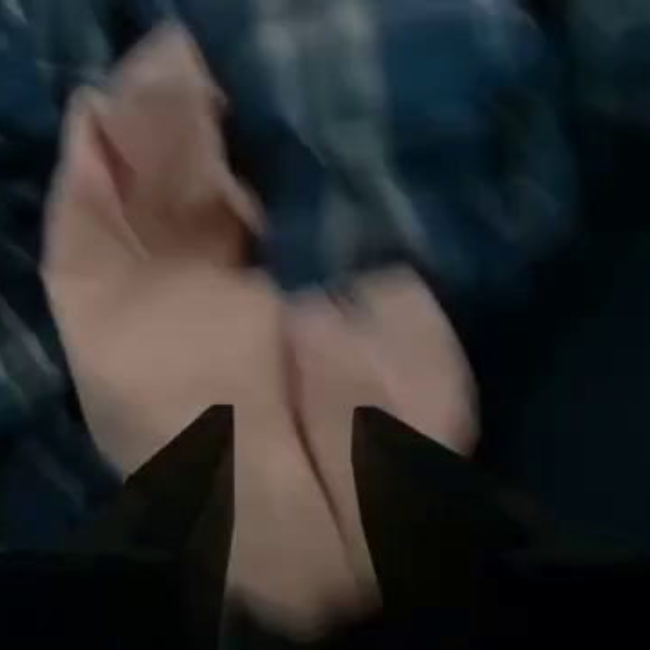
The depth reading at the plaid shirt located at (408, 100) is one hundred thirty-seven millimetres.
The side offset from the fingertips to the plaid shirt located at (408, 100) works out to twenty-nine millimetres to the right.
